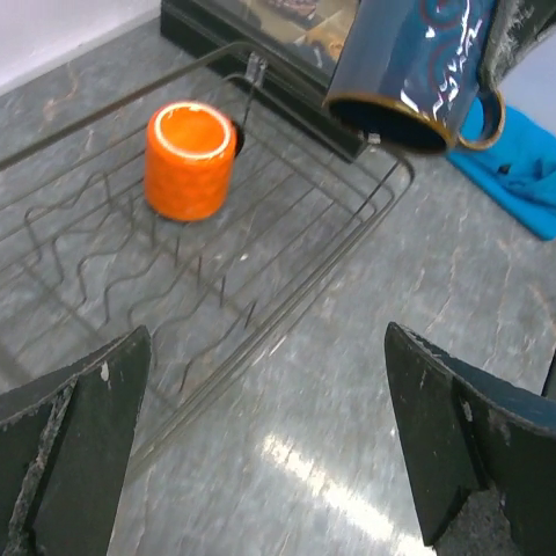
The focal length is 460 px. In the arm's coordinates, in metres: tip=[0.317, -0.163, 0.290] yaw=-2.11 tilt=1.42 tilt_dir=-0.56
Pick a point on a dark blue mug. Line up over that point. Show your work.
Dark blue mug: pixel (405, 89)
Where the gripper would land: (211, 467)
Offset right in the picture ~ 0.049 m
Offset up in the picture ~ 0.095 m
Picture right, in the arm's axes = (cos(yaw), sin(yaw)) = (cos(-2.11), sin(-2.11)) = (-0.513, -0.858)
Picture up, in the arm's axes = (-sin(yaw), cos(yaw)) = (0.858, -0.513)
Move = offset right * picture right + offset up * picture up = 0.049 * (-0.513, -0.858) + 0.095 * (0.858, -0.513) = (0.056, -0.091) m
New position = tip + move = (0.317, -0.163) + (0.056, -0.091) = (0.373, -0.254) m
Distance to move = sqrt(0.056**2 + (-0.091)**2) = 0.107 m
Lined up before moving (within 0.02 m)? 0.107 >= 0.02, so no
